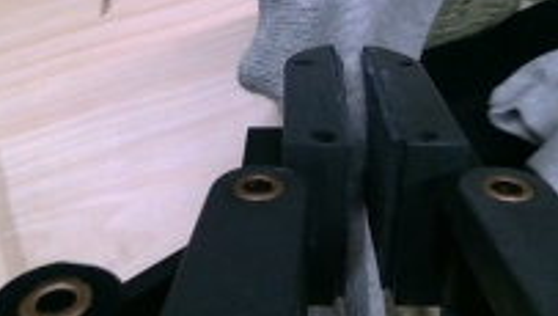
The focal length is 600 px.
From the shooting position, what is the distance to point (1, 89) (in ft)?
1.108

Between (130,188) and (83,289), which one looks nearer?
(83,289)

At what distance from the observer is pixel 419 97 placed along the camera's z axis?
0.096 m

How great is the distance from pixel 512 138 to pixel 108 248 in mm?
208

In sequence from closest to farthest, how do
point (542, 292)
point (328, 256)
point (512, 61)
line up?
point (542, 292) → point (328, 256) → point (512, 61)

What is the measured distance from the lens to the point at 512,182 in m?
0.078

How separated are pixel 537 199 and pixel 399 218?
0.020 m

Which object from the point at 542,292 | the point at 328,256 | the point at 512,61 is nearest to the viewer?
the point at 542,292

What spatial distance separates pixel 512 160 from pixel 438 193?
0.725 feet

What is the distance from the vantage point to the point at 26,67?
1.122 feet

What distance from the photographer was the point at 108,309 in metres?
0.063

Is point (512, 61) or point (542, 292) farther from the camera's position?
point (512, 61)

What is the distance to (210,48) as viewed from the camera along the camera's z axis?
34.5 cm

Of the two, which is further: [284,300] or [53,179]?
[53,179]

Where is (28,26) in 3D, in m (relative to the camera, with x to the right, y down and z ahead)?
(-0.148, -0.078, 0.351)

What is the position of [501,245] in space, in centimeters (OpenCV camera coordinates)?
(2.5, 1.0, 6.6)

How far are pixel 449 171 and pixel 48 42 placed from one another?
315 mm

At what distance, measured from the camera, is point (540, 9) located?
32.0cm

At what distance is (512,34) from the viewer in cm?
32.1

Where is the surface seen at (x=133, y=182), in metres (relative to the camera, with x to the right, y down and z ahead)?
(-0.076, 0.012, 0.319)

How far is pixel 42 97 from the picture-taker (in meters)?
0.336

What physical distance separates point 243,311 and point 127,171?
10.75 inches
